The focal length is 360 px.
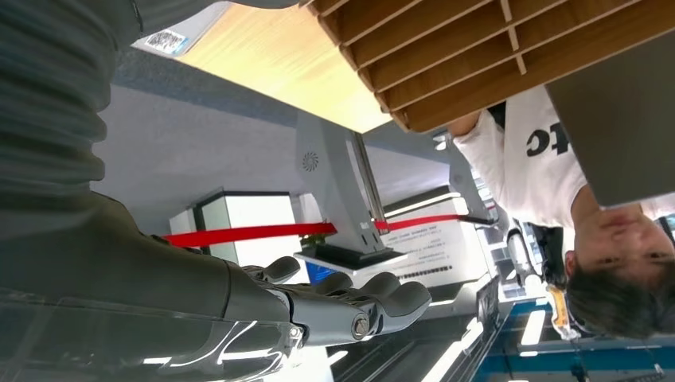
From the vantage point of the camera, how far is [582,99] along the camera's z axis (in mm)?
315

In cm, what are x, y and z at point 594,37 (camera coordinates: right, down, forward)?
(18.6, -11.1, 25.3)

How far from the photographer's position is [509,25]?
232 millimetres

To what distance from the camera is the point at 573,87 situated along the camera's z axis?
31.8 cm

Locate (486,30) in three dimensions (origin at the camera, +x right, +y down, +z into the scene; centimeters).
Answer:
(10.3, -11.0, 24.0)

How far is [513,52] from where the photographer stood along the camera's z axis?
252mm

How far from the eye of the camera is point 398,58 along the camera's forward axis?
27.3cm

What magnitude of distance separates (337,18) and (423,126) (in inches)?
4.80

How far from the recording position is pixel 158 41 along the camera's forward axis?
27.6 centimetres

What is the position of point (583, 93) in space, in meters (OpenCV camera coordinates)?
(0.222, -0.088, 0.314)

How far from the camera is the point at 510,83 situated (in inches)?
11.06

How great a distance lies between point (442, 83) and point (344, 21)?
0.090 metres

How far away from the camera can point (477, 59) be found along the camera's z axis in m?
0.265

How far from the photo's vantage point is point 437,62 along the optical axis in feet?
0.842
